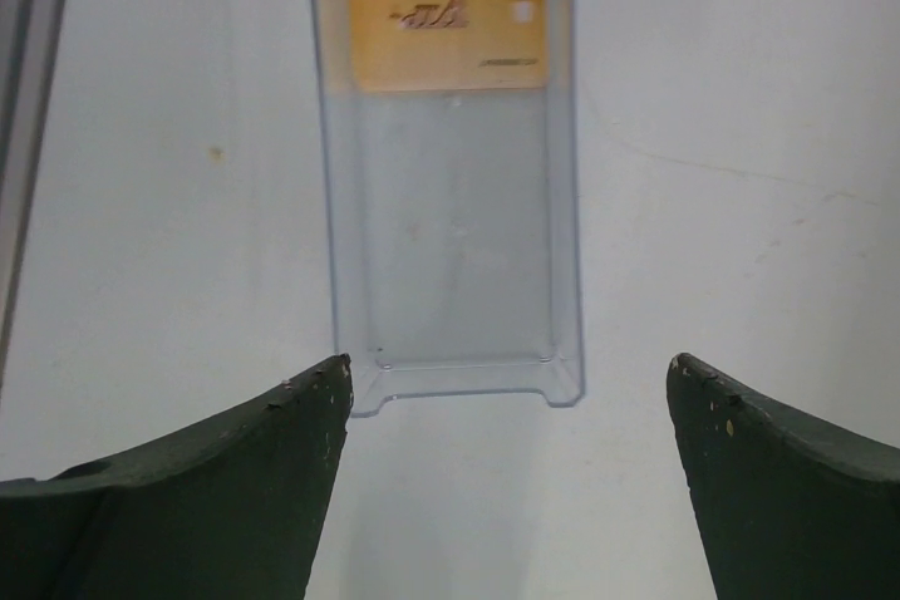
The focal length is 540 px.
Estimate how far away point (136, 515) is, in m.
0.065
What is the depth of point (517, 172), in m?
0.260
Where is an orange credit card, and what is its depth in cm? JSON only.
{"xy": [433, 44], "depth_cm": 24.6}
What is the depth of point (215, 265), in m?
0.255
